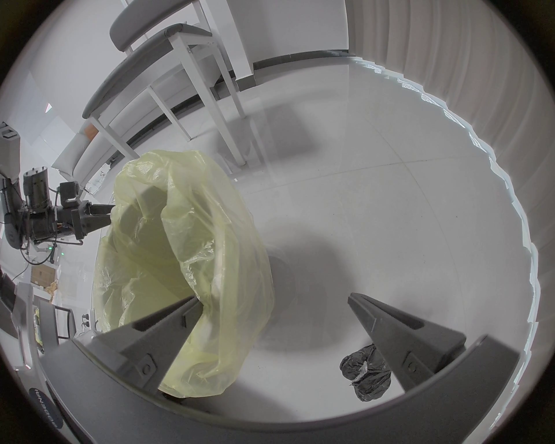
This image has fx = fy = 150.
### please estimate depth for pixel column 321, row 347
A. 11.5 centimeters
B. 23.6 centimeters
B

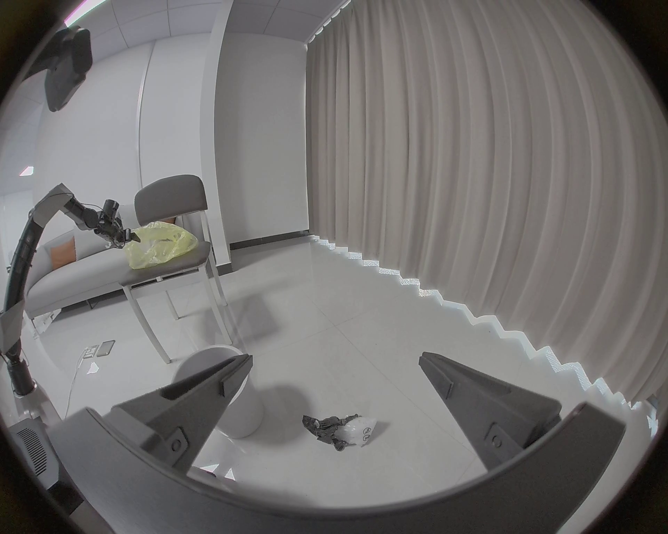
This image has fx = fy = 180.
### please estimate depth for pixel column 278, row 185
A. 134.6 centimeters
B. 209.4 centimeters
B

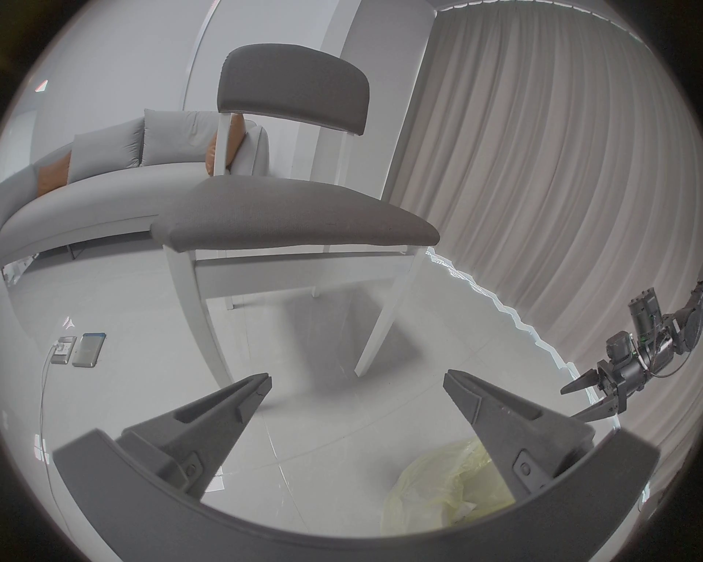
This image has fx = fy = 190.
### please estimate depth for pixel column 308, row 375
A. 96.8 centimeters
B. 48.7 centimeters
B

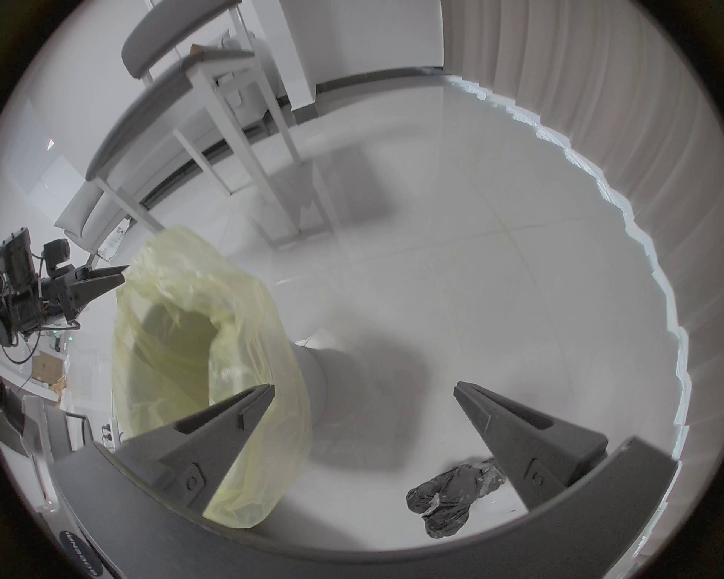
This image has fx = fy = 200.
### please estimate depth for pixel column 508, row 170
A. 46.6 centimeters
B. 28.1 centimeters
A

